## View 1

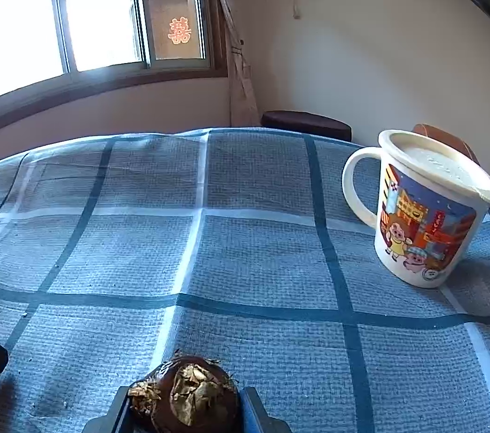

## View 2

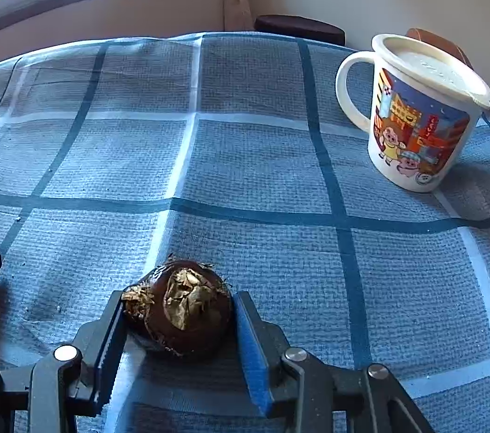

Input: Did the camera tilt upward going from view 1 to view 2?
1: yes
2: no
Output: 2
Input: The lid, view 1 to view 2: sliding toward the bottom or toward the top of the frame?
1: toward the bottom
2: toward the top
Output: 2
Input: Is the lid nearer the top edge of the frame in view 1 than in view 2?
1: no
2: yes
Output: 1
